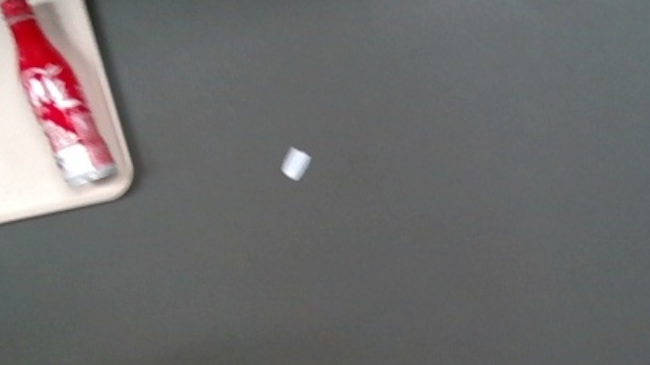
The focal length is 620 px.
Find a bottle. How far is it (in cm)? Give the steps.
Location: (52, 85)
Edges: (30, 100), (76, 78)
Apparent size = sqrt((76 - 30)^2 + (100 - 78)^2) = 51 px
Real size ≈ 5.0 cm
Depth = focal length * real size / apparent size = 620 * 5.0 / 51 = 60.8 cm
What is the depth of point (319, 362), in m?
0.714
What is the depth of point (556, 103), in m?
0.656
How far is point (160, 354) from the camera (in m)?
0.709
